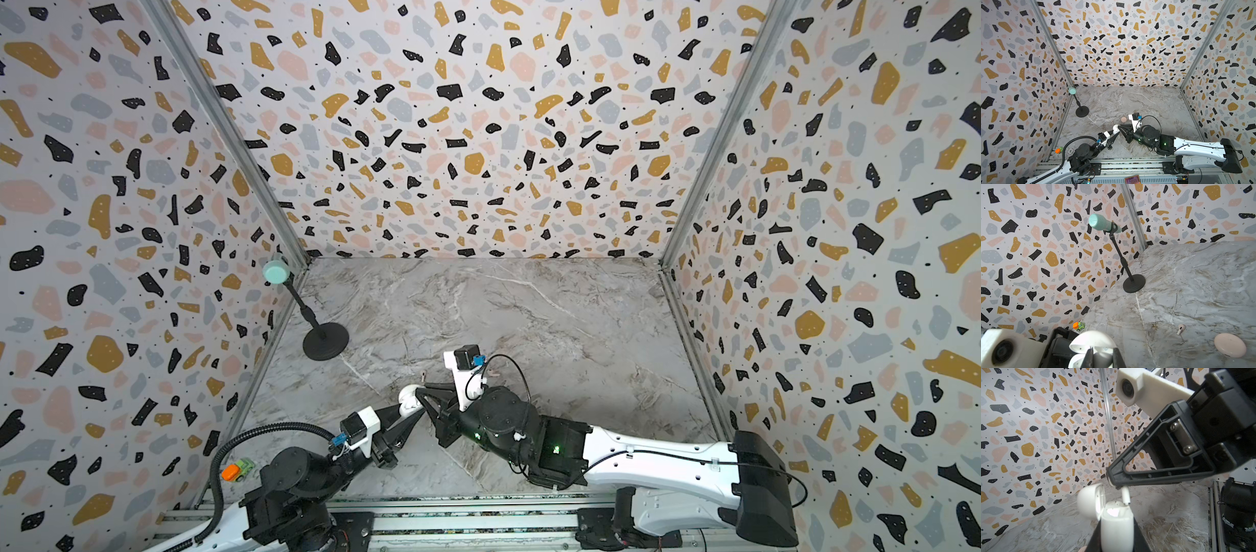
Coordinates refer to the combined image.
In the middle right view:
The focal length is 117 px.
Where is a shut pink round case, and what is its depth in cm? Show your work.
Pixel: (1230, 347)
Edge pixels: (1226, 355), (1234, 335)
Size in pixels = sqrt((1234 - 1226)^2 + (355 - 335)^2) = 22 px
Real size ≈ 4.7 cm
Distance = focal length * real size / size in pixels = 117 * 4.7 / 22 = 25.0 cm
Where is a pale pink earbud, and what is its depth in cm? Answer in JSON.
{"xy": [1180, 328], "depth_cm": 34.2}
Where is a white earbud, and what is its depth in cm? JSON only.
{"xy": [1102, 360], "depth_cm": 7.7}
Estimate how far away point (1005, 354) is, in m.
0.11
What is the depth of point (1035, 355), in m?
0.15
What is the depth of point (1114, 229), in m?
0.47
